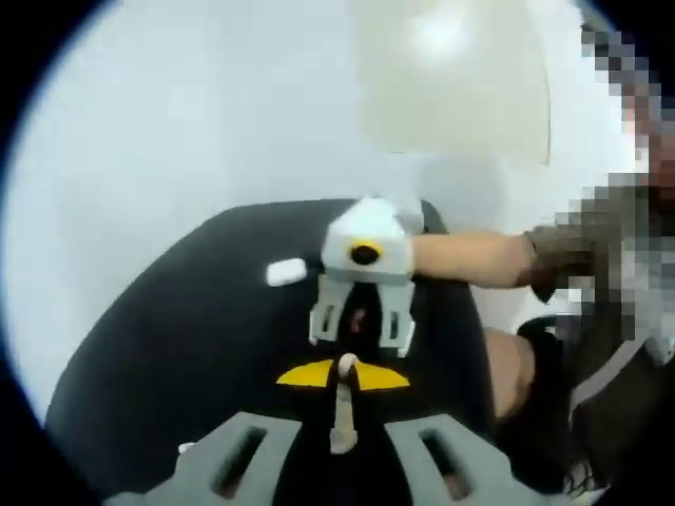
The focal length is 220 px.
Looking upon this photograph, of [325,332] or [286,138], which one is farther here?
[286,138]

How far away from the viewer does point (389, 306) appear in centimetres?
19.1

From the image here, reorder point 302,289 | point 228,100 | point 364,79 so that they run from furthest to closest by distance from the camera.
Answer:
1. point 228,100
2. point 364,79
3. point 302,289

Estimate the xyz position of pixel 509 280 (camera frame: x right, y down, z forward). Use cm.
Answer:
(23.6, 3.1, 25.3)

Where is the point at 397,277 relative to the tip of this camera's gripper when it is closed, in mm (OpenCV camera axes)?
(48, -34, 64)

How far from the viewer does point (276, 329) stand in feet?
0.785

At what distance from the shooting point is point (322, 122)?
533 mm

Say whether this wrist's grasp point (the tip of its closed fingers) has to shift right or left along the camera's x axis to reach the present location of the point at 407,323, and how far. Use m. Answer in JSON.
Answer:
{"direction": "right", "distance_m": 0.057}

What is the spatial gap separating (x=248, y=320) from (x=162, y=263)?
37.8 cm

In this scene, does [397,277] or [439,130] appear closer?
[397,277]

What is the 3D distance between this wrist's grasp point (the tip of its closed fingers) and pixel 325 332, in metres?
0.065

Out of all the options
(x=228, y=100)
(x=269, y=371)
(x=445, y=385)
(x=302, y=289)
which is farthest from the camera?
(x=228, y=100)

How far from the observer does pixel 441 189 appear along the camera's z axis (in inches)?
22.82

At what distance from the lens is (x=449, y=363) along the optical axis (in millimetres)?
180

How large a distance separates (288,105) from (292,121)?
0.171 feet

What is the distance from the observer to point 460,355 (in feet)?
0.603

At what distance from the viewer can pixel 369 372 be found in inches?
3.71

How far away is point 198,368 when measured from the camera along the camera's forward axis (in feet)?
0.622

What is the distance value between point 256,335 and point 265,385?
0.221ft

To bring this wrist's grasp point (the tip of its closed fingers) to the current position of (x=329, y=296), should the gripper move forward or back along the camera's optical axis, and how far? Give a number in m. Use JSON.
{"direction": "forward", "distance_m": 0.081}

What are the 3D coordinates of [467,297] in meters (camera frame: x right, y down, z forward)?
(0.158, 0.049, 0.252)

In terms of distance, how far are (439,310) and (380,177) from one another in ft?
1.514

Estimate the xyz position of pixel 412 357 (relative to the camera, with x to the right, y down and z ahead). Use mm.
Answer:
(66, 95, 193)

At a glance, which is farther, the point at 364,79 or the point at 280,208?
the point at 280,208

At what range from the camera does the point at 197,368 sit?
0.622 feet

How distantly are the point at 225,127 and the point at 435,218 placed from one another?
694 mm

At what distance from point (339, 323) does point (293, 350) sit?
0.065 m
